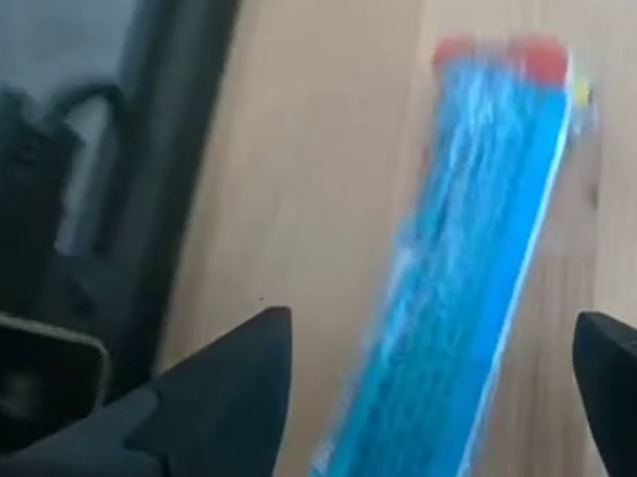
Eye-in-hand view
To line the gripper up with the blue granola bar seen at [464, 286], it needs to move 4 millimetres to the right.
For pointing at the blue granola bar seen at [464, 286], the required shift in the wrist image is up.
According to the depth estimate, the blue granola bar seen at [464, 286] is 105 millimetres from the camera.
